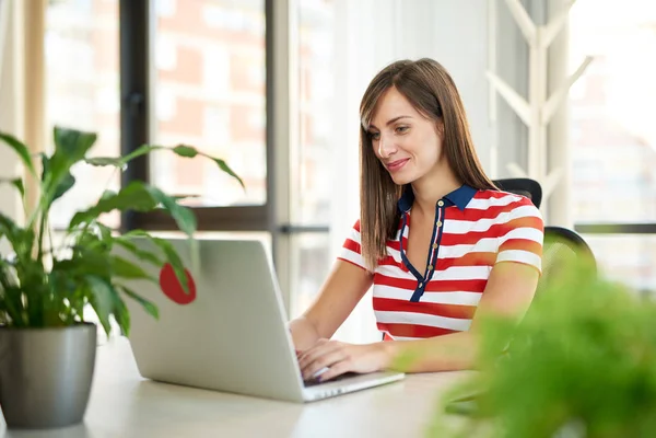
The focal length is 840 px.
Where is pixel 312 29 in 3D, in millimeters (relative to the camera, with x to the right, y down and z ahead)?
(-63, -759, 3363)

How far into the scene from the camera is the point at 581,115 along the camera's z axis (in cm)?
257

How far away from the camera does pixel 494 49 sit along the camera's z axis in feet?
8.59

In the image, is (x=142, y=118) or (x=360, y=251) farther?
(x=142, y=118)

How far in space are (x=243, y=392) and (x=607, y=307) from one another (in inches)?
33.5

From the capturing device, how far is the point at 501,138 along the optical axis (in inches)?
105

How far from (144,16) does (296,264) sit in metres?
1.63

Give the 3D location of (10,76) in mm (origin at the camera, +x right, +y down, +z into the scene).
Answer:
(-1496, -672, 3961)

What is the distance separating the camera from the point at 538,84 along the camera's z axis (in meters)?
2.44

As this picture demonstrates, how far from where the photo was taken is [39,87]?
13.2ft

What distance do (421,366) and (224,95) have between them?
2.57 meters

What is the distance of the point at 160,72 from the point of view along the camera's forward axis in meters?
4.13

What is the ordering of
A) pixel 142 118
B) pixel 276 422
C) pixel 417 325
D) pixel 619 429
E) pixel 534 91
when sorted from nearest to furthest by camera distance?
pixel 619 429 < pixel 276 422 < pixel 417 325 < pixel 534 91 < pixel 142 118

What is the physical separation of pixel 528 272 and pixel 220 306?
667 millimetres

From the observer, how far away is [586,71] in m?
2.55

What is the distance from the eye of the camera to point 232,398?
1.15 m

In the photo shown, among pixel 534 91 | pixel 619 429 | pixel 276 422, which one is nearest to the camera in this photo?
pixel 619 429

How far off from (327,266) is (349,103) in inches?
25.2

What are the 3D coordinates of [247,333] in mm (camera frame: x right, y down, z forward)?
(-105, 149, 1095)

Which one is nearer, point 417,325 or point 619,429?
point 619,429

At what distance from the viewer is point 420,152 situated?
5.83 ft

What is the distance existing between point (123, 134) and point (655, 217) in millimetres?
2691
